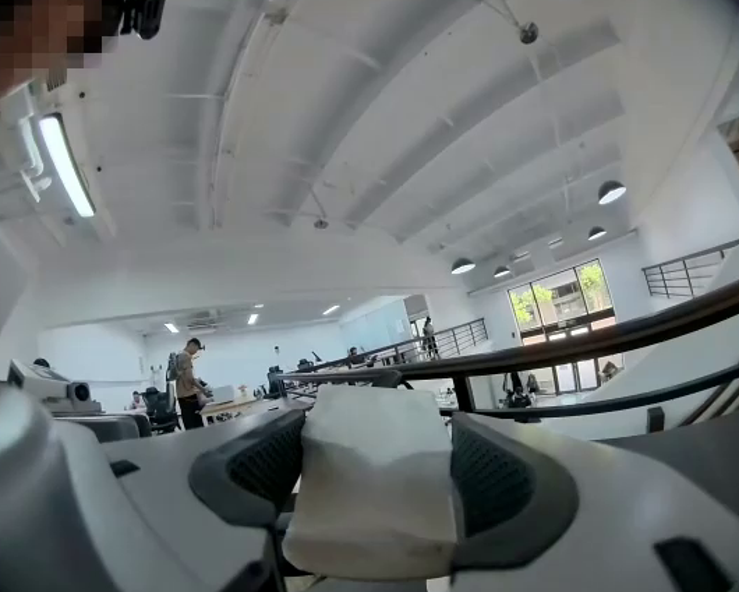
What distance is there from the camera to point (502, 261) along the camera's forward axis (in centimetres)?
578.6

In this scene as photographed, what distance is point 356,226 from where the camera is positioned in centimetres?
452.7

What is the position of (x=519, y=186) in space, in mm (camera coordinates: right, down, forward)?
(3146, -2402, 3655)

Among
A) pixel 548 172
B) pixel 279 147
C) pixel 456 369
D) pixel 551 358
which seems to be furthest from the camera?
pixel 548 172

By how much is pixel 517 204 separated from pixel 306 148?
4.648m

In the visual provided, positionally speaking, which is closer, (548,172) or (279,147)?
(279,147)

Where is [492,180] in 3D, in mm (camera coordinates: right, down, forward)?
(2321, -2248, 3429)

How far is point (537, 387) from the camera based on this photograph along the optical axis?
17.303ft

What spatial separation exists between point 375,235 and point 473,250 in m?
3.265

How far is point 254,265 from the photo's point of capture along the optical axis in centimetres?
321.2

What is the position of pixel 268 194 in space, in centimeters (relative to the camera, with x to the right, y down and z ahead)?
(-155.8, -157.1, 296.5)

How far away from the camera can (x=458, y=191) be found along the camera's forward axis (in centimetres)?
401.4

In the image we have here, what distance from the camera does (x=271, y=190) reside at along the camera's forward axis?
9.582ft

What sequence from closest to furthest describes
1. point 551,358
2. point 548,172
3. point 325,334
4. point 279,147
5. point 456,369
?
point 551,358 < point 456,369 < point 279,147 < point 548,172 < point 325,334

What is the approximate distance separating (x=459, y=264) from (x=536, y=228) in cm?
335.3

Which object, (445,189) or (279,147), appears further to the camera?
(445,189)

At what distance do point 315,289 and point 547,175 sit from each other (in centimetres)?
520.4

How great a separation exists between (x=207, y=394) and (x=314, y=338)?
4162mm

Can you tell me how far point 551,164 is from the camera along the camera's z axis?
290.7cm

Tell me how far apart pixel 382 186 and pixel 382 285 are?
2056mm

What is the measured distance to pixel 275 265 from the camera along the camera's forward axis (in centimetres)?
341.8

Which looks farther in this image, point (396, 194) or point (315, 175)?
point (396, 194)

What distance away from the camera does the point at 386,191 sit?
363.2cm
